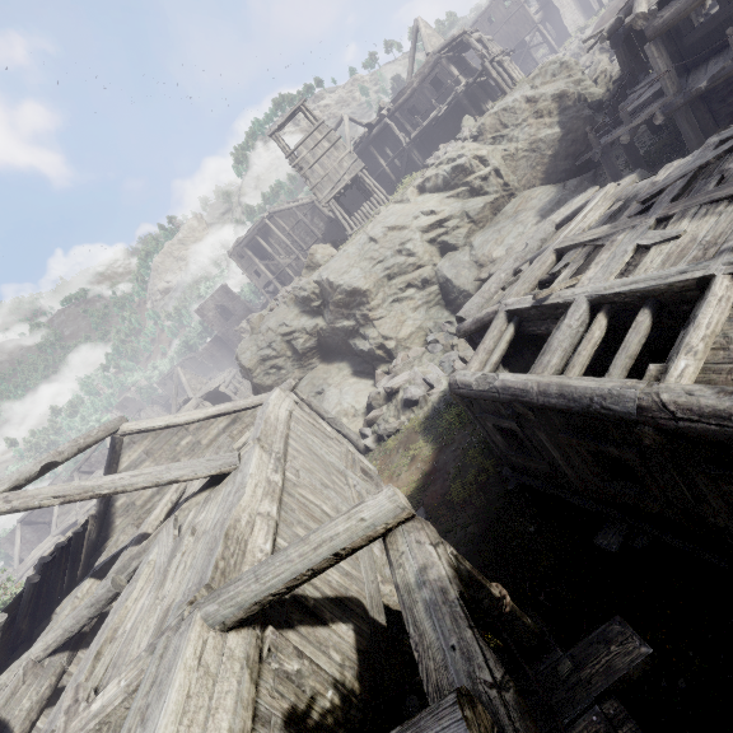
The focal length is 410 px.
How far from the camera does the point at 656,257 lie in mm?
6688

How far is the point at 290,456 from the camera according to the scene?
9.85 meters

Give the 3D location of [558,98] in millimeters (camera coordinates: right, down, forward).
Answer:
(9738, -13661, 20478)

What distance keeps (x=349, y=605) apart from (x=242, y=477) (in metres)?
2.87

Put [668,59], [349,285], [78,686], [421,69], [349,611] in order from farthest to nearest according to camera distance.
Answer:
[421,69] > [349,285] > [668,59] > [349,611] > [78,686]

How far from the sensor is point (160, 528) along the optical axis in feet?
30.2

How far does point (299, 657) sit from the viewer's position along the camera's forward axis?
4.75 metres

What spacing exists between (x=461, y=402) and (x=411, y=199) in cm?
1620

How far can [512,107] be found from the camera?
21190 mm

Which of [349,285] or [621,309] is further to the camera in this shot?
[349,285]

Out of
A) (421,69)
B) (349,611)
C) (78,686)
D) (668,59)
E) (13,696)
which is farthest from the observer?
(421,69)

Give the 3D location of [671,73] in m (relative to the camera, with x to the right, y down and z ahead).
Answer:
(9.34, -9.01, 12.34)

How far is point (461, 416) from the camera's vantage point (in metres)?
13.8

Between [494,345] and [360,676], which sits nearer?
[360,676]

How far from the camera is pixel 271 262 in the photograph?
156 ft

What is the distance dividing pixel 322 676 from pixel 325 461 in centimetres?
679

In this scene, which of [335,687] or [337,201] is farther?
[337,201]

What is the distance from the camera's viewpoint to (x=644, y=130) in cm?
1994

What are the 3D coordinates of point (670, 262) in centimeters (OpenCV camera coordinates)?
(473, -163, 633)

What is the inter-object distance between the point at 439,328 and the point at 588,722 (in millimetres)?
15670

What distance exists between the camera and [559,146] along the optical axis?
20.9m

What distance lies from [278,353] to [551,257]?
16335mm

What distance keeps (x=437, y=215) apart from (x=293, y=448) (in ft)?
48.0
